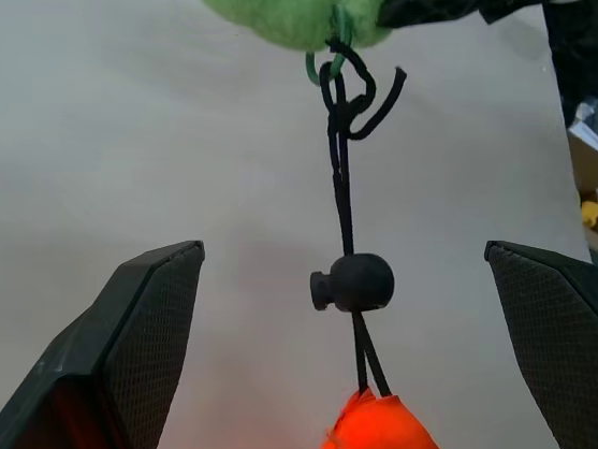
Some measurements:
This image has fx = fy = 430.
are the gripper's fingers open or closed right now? the fingers are open, with a wide gap between them.
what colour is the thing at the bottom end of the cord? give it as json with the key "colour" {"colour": "orange"}
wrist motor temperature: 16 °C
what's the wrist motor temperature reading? 16 °C
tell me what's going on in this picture a black cord with a round black toggle on it runs down the middle, over a plain pale surface. there's something green and fuzzy at the top and something bright orange at the bottom. two dark gripper fingers reach in from the left and right sides.
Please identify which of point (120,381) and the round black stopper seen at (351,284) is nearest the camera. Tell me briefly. Point (120,381) is the nearer one.
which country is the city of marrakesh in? morocco
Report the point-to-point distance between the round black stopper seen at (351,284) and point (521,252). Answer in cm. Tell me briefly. 3.7 centimeters
